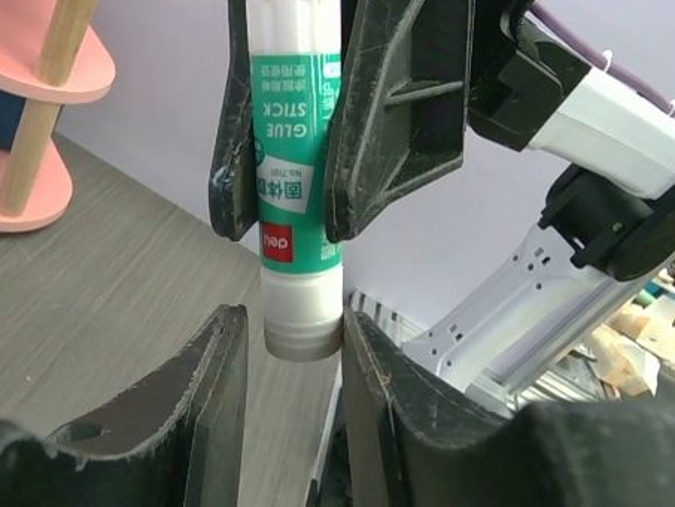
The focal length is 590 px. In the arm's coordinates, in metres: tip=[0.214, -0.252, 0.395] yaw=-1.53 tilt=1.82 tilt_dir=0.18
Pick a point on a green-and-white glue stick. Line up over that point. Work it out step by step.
Green-and-white glue stick: at (294, 140)
Going straight down, the gripper lands at: (293, 319)
Offset right in the picture: about -0.023 m
Offset up in the picture: about -0.001 m
Picture right, in the arm's axes = (cos(yaw), sin(yaw)) = (cos(-1.53), sin(-1.53)) = (0.041, -0.999)
Picture up, in the arm's axes = (-sin(yaw), cos(yaw)) = (0.999, 0.041)
Move = offset right * picture right + offset up * picture up = -0.023 * (0.041, -0.999) + (-0.001) * (0.999, 0.041) = (-0.002, 0.023) m
New position = tip + move = (0.214, -0.252) + (-0.002, 0.023) = (0.212, -0.229) m
Distance to move = sqrt((-0.002)^2 + 0.023^2) = 0.023 m
Already lined up (within 0.02 m)? 0.023 >= 0.02, so no
